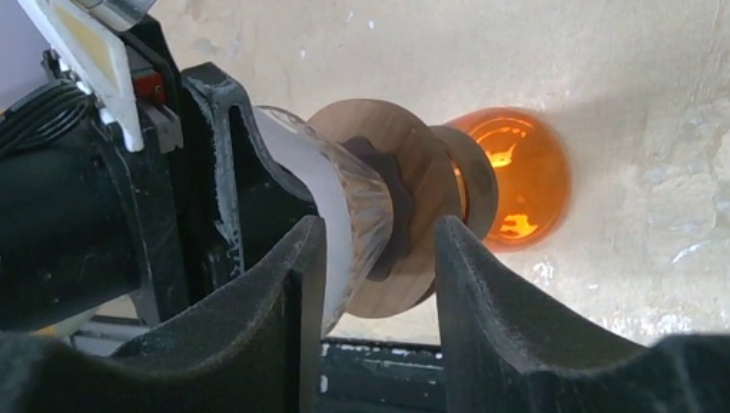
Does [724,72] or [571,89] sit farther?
[571,89]

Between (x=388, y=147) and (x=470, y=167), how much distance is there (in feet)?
0.127

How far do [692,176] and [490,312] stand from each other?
0.918ft

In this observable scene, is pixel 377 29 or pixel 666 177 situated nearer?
pixel 666 177

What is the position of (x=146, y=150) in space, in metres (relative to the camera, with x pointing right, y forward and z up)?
(-0.057, 0.164, 0.015)

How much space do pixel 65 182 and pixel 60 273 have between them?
2.5cm

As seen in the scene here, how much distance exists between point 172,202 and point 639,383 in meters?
0.154

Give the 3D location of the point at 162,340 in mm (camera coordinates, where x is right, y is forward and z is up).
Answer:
(-25, 79, -17)

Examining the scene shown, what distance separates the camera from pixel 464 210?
0.261 m

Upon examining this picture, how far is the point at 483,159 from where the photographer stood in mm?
298

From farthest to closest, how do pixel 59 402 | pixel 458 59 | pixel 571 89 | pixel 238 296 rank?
pixel 458 59
pixel 571 89
pixel 238 296
pixel 59 402

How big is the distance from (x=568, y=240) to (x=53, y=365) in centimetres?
36.0

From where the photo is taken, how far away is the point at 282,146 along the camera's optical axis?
208 millimetres

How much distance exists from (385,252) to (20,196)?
0.146m

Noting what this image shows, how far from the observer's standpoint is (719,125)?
30.8cm

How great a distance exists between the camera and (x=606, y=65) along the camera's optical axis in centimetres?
34.0

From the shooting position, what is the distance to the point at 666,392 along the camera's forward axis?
3.5cm

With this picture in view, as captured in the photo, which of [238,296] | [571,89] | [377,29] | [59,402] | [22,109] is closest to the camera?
[59,402]

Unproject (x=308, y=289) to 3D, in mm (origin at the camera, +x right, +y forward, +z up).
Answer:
(-10, 113, -15)

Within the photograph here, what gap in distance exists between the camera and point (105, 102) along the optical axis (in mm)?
160

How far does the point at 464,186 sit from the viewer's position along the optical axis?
0.865 ft

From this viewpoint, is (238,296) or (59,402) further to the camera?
(238,296)

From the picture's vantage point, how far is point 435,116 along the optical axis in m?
0.416
